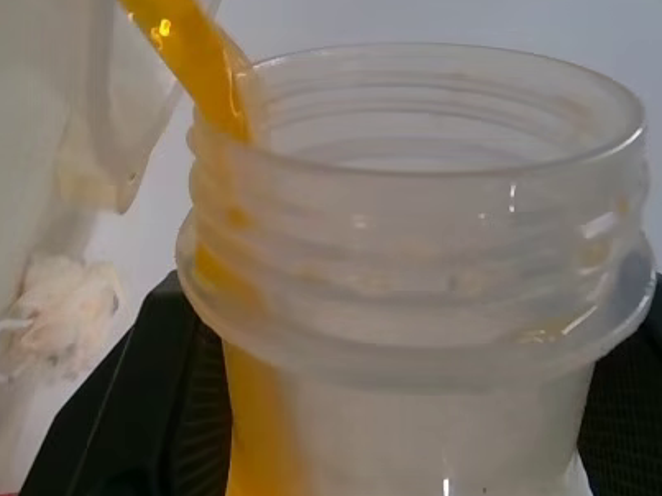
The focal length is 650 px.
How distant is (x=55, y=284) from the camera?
1.663 feet

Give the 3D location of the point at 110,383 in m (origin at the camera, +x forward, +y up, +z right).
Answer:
(0.066, -0.014, -0.022)

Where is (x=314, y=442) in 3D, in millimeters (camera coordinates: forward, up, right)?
(74, -22, -2)

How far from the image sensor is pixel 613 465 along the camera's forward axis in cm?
7.8

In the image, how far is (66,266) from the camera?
0.51 meters

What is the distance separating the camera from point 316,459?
0.08 metres

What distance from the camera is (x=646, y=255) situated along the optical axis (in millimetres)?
77

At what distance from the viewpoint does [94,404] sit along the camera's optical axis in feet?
0.21

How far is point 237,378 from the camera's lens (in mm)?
74

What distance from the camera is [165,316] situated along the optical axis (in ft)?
0.24

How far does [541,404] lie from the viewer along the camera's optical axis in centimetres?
7.5
